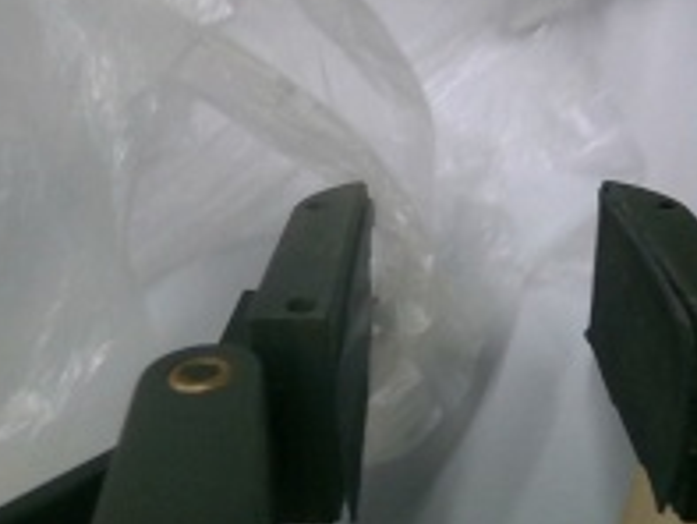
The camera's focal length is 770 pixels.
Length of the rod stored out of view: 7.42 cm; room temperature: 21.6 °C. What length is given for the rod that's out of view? It's 7.42 cm.
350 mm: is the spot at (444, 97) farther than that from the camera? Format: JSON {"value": false}
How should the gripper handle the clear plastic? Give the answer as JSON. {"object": "clear plastic", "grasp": "pinch a loose fold between the fingers", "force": "gentle", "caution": "lift slowly so it does not tear or snag"}
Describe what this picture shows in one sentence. Two dark gripper fingers are held open in front of crumpled, see-through plastic on a pale background.
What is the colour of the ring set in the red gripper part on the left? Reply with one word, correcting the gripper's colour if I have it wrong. Black
